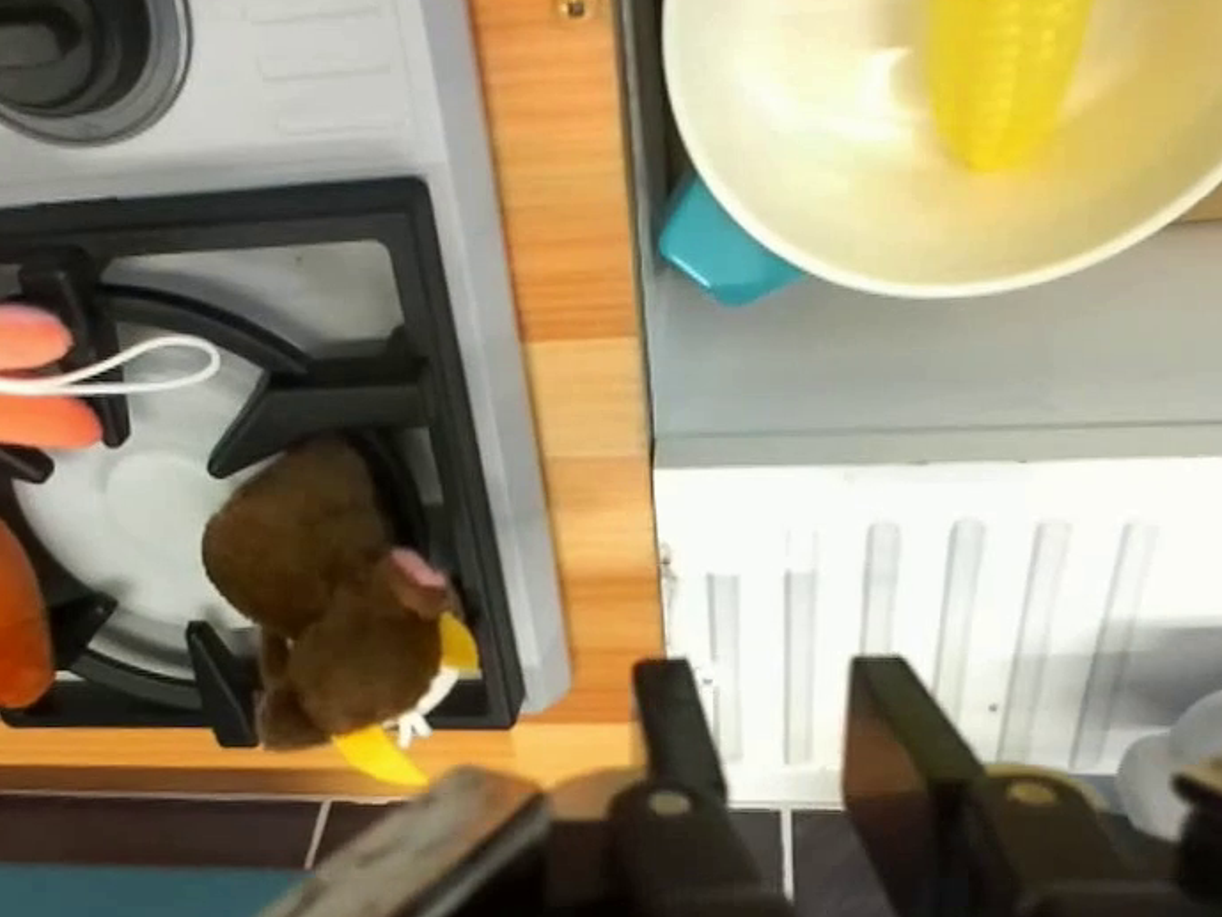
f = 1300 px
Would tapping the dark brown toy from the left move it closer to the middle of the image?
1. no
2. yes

2

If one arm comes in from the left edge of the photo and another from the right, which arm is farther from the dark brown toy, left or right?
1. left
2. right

2

